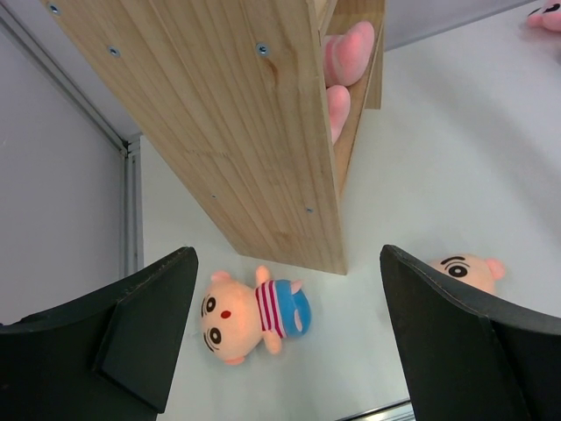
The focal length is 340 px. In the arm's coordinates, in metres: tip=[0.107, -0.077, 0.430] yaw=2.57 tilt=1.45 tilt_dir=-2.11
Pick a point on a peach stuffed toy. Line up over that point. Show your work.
Peach stuffed toy: pixel (240, 315)
Where the gripper would land: (349, 378)
Error right in the image ≈ -0.141 m
Error up in the image ≈ 0.072 m
Image right, in the arm's axes = (cos(yaw), sin(yaw)) = (cos(2.57), sin(2.57)) = (-0.841, 0.541)
Image up, in the arm's axes = (-sin(yaw), cos(yaw)) = (-0.541, -0.841)
Move = error right × image right + error up × image up = -0.141 × (-0.841, 0.541) + 0.072 × (-0.541, -0.841) = (0.080, -0.137) m
Goal = tip + move = (0.107, -0.077) + (0.080, -0.137) = (0.187, -0.214) m
Length of the move = √(0.080² + (-0.137)²) = 0.159 m
Lined up already (within 0.02 m)? 0.159 ≥ 0.02, so no
